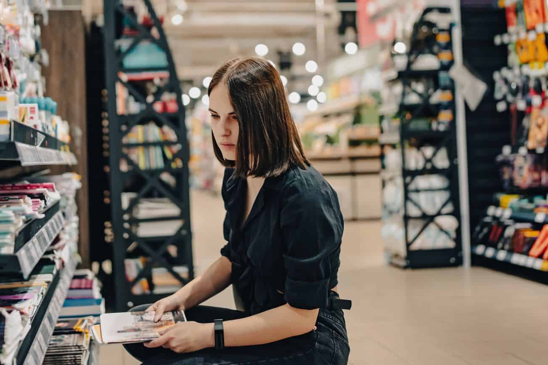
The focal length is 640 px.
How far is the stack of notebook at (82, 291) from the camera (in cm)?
373.8
